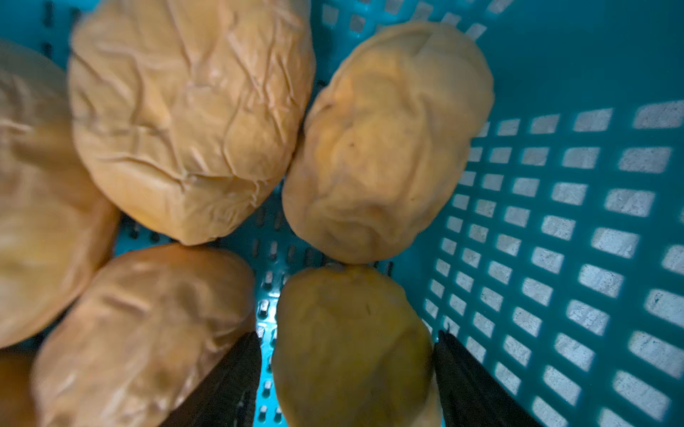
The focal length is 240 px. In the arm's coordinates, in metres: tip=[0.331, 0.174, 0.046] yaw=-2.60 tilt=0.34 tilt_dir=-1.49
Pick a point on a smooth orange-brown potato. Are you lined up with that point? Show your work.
Smooth orange-brown potato: pixel (162, 315)
Spot straight below the gripper: (350, 348)
Gap right in the image ≈ -0.063 m
Gap up in the image ≈ 0.022 m
Image right, in the arm's axes = (cos(yaw), sin(yaw)) = (cos(-2.60), sin(-2.60)) = (-0.857, -0.516)
Image up, in the arm's axes = (-sin(yaw), cos(yaw)) = (0.516, -0.857)
Move = gap right × image right + gap up × image up = -0.063 × (-0.857, -0.516) + 0.022 × (0.516, -0.857) = (0.065, 0.014) m
New position = tip + move = (0.331, 0.174) + (0.065, 0.014) = (0.396, 0.188) m
Distance to move = √(0.065² + 0.014²) = 0.066 m
Lined up (within 0.02 m)? 0.066 ≥ 0.02, so no
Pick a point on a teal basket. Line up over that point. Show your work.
Teal basket: pixel (542, 269)
Spot straight below the gripper: (350, 348)
Gap right in the image ≈ 0.060 m
Gap up in the image ≈ 0.035 m
Image right, in the arm's axes = (cos(yaw), sin(yaw)) = (cos(-2.60), sin(-2.60)) = (-0.857, -0.516)
Image up, in the arm's axes = (-sin(yaw), cos(yaw)) = (0.516, -0.857)
Move = gap right × image right + gap up × image up = 0.060 × (-0.857, -0.516) + 0.035 × (0.516, -0.857) = (-0.033, -0.061) m
New position = tip + move = (0.331, 0.174) + (-0.033, -0.061) = (0.298, 0.113) m
Distance to move = √((-0.033)² + (-0.061)²) = 0.069 m
Already lined up (within 0.02 m)? 0.069 ≥ 0.02, so no
